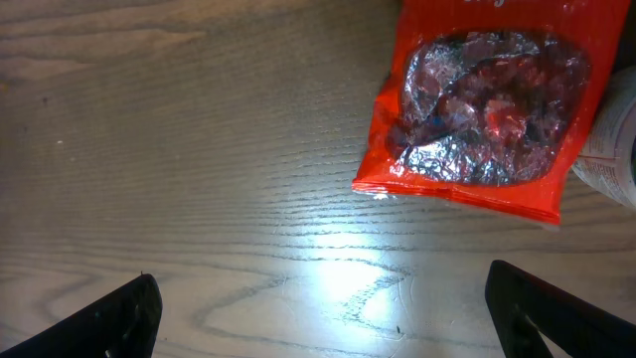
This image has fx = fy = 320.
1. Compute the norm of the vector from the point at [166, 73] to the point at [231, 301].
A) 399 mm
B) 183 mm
B
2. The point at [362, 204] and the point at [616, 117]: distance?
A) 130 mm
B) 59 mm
A
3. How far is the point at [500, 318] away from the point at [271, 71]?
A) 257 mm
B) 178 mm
B
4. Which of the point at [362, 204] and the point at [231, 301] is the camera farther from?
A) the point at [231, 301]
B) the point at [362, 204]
A
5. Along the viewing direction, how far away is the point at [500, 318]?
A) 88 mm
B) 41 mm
A
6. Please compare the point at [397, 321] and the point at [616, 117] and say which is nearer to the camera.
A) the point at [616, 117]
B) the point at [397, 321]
A
